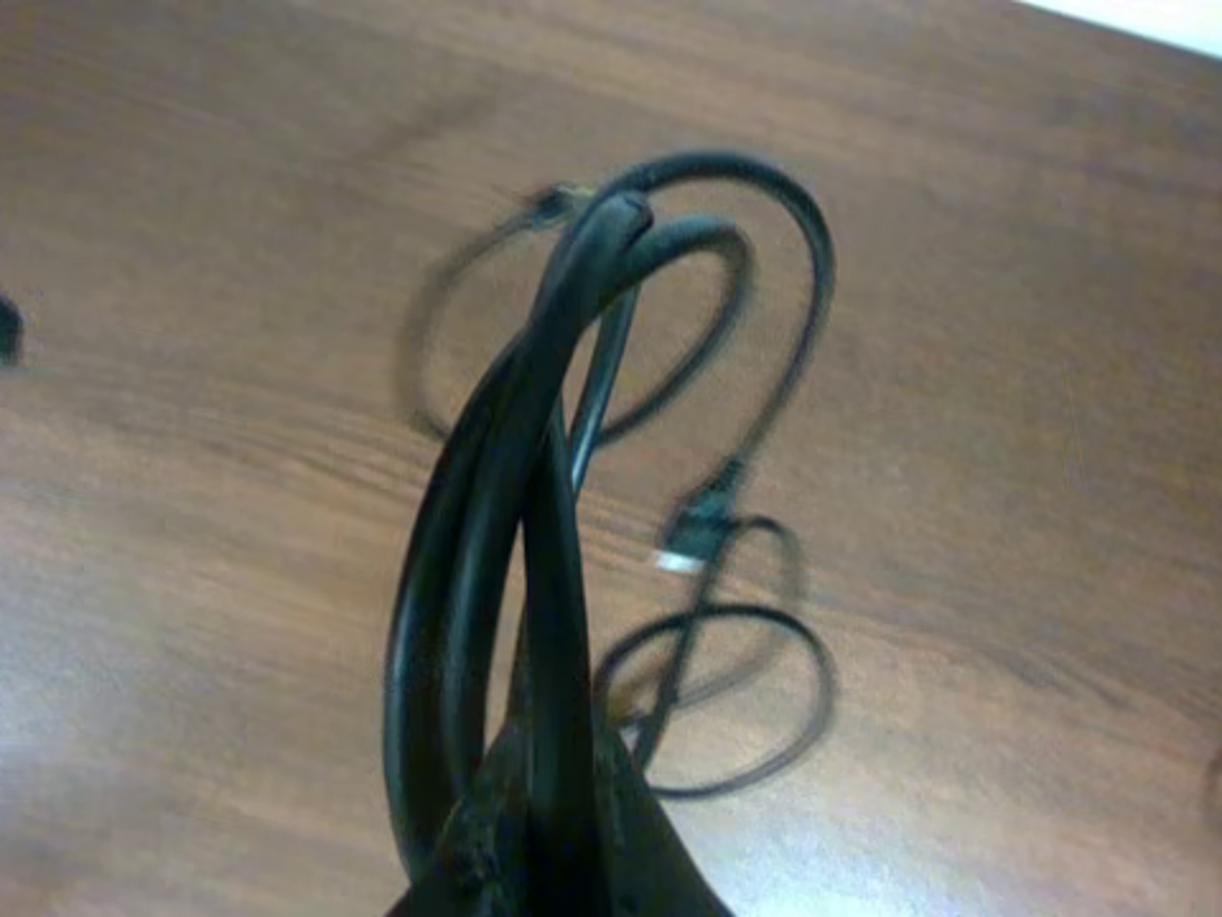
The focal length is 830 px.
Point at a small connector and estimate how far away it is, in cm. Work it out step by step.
Pixel: (701, 526)
Edge pixels: (672, 572), (739, 461)
Span in the image = sqrt((739 - 672)^2 + (572 - 461)^2) = 130 px
Physical span ≈ 7.3 cm
Distance = focal length * physical span / span in the image = 830 * 7.3 / 130 = 46.6 cm
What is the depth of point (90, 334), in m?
0.46
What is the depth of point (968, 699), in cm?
44.9
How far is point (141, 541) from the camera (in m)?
0.44
